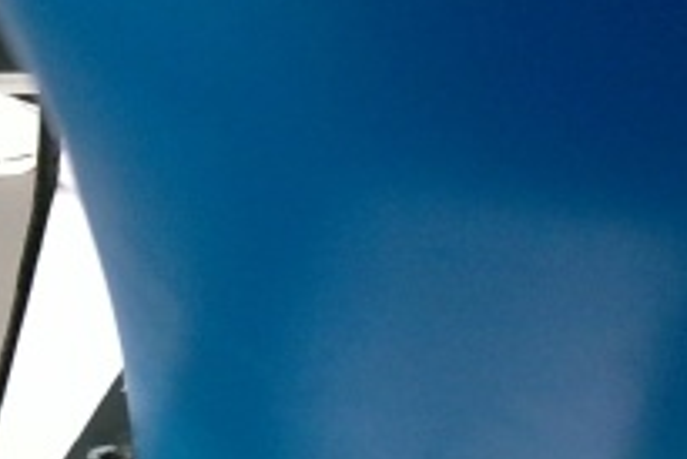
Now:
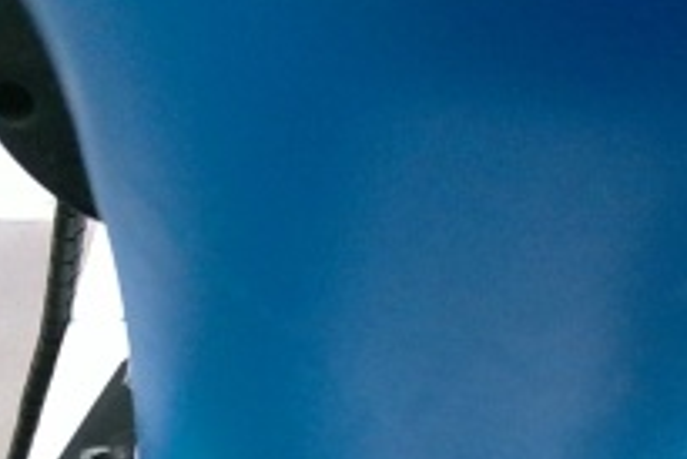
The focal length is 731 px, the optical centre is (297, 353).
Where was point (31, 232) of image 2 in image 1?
[3, 188]
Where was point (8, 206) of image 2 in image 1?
out of view
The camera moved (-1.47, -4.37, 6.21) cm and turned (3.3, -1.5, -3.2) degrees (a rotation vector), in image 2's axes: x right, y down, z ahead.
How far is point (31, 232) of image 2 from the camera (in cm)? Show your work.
In image 1: (3, 188)
Lens distortion: small
With the camera's turn undone = (3, 188) rotated by (-3.3, 1.5, 3.2) degrees = (37, 218)
Parallax in y = 218 - 232 = -14 px
Pixels from centre = 218 - 353 = -135 px
Depth = (focal length * move down - pixels from centre * move ahead) / parallax = (731 * (-4.37) - (-135) * 6.21) / (-14) = (-3194.47 - (-838.35)) / (-14) = -2356.12 / (-14) = 168.3 cm
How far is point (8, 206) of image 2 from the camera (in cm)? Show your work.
In image 1: out of view, so can't triangulate
Depth: about 171.1 cm
